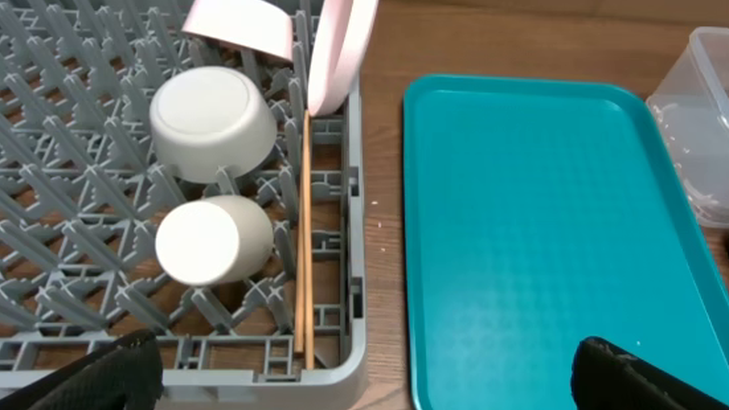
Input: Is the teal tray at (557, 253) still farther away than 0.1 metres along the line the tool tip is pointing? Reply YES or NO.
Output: YES
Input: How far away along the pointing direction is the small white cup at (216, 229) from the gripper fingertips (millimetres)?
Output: Moving straight along its axis, the tool tip reaches the level of the small white cup at (216, 229) after 182 millimetres.
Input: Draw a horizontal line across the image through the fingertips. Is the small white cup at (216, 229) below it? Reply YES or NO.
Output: NO.
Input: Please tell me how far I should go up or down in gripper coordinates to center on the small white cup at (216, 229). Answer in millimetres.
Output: In the tool frame, the vertical correction needed to align with the small white cup at (216, 229) is 73 millimetres down.
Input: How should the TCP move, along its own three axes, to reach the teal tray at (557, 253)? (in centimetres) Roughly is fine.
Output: In the end effector's frame, the offset from the fingertips to the teal tray at (557, 253) is 19 centimetres to the right, 16 centimetres down and 29 centimetres forward.
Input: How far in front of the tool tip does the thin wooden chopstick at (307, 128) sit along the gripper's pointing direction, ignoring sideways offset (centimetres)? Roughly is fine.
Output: Moving straight along its axis, the tool tip reaches the level of the thin wooden chopstick at (307, 128) after 35 centimetres.
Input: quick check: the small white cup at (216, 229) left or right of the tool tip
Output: The side of the gripper that the small white cup at (216, 229) is on is the left.
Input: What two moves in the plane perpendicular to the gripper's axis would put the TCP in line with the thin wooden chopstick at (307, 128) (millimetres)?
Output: To line the gripper up with the thin wooden chopstick at (307, 128) in its own frame, it should move 61 millimetres to the left and 51 millimetres down.
